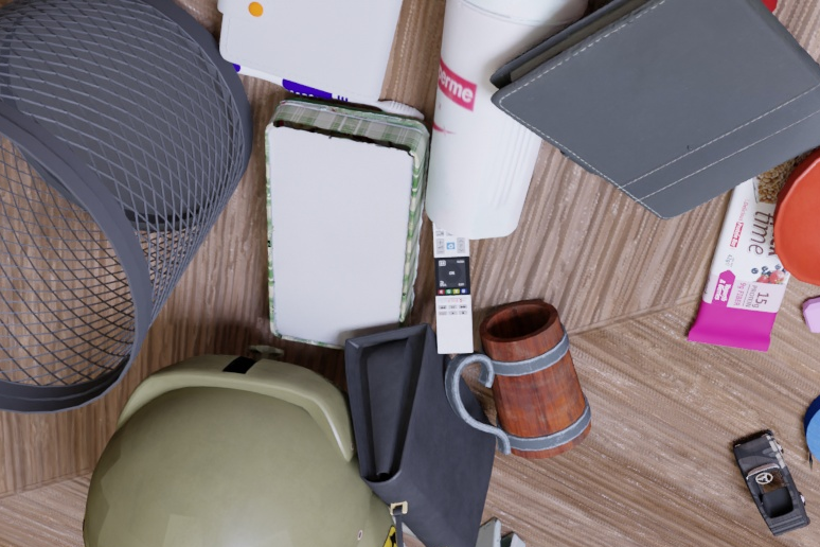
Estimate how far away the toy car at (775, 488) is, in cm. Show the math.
Edge pixels: (749, 435), (793, 530)
Physical span parallel to the image plane: about 9.4 cm
Apparent span = sqrt((793 - 749)^2 + (530 - 435)^2) = 105 px
Focal length: about 970 px
Distance from the camera = focal length * physical span / apparent span = 970 * 9.4 / 105 = 86.8 cm
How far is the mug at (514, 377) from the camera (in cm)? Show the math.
Edge pixels: (498, 306), (544, 457)
Physical span parallel to the image plane: about 13.1 cm
Apparent span = sqrt((544 - 498)^2 + (457 - 306)^2) = 158 px
Distance from the camera = focal length * physical span / apparent span = 970 * 13.1 / 158 = 80.4 cm
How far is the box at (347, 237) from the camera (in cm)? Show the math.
Edge pixels: (339, 102), (339, 347)
Physical span parallel to the image plane: about 19.0 cm
Apparent span = 347 - 102 = 245 px
Distance from the camera = focal length * physical span / apparent span = 970 * 19.0 / 245 = 75.2 cm
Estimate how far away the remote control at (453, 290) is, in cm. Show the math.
Edge pixels: (448, 232), (453, 355)
Physical span parallel to the image plane: about 9.7 cm
Apparent span = sqrt((453 - 448)^2 + (355 - 232)^2) = 123 px
Distance from the camera = focal length * physical span / apparent span = 970 * 9.7 / 123 = 76.5 cm
